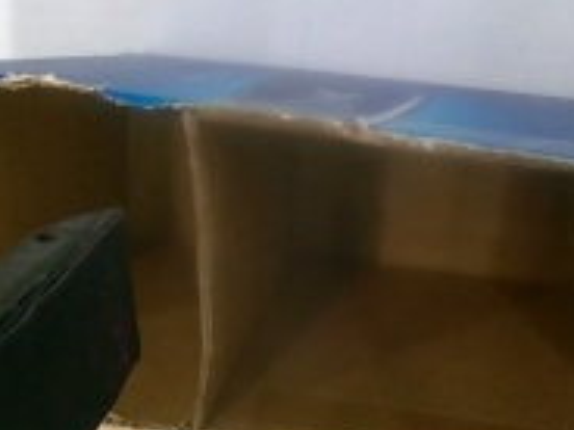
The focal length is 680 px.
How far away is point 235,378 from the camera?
0.770ft

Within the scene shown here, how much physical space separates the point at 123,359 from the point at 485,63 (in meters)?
0.262

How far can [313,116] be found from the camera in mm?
175

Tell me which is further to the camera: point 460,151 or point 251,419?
point 251,419

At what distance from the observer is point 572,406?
8.84 inches

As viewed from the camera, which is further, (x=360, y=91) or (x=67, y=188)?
(x=67, y=188)

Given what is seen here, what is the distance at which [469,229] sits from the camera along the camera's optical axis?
1.098 ft

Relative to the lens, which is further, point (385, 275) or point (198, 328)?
point (385, 275)

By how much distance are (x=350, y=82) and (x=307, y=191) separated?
7.2 centimetres

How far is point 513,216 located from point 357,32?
0.119 m

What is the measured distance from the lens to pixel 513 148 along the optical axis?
0.163 meters

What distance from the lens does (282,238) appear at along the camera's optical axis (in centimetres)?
31.5

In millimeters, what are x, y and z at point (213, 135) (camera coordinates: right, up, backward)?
(-20, 23, -195)

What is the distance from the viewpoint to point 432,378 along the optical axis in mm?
240

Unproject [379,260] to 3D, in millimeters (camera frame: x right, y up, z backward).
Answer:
(48, -23, -350)

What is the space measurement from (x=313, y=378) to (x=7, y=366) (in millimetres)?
179

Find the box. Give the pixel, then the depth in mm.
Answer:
(319, 291), 311 mm

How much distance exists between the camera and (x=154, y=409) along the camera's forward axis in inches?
8.59
